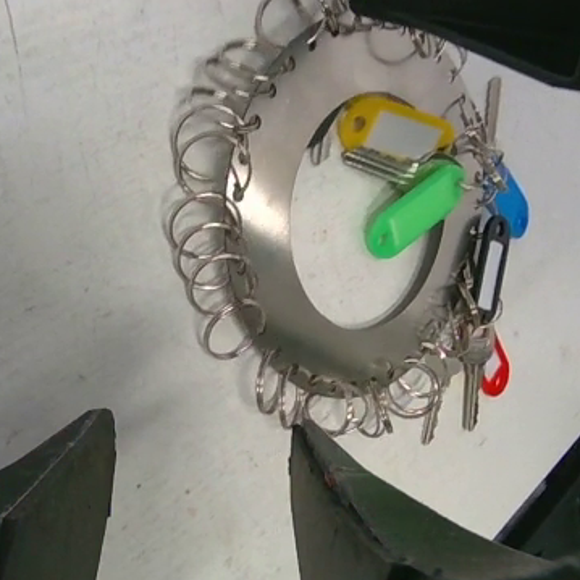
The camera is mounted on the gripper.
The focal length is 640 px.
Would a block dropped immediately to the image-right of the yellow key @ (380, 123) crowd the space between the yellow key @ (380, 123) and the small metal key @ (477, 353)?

yes

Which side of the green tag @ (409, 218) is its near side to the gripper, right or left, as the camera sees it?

left

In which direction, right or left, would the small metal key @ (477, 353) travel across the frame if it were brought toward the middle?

left

